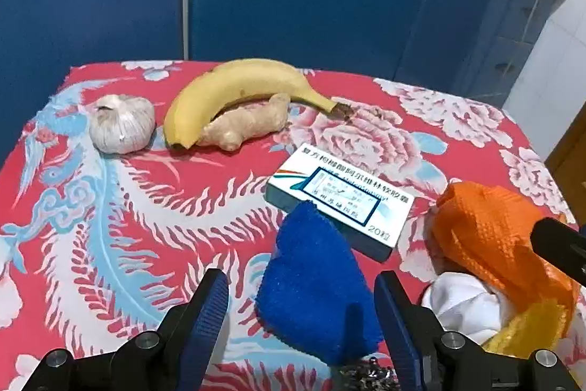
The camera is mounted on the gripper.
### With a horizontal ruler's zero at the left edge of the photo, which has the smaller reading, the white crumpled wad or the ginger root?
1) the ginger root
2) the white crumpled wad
1

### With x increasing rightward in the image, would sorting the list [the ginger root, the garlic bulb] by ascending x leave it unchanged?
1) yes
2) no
2

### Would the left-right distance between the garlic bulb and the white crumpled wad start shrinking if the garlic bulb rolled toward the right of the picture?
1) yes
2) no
1

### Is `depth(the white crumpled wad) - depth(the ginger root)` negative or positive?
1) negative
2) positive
1

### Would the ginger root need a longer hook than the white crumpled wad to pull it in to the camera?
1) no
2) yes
2

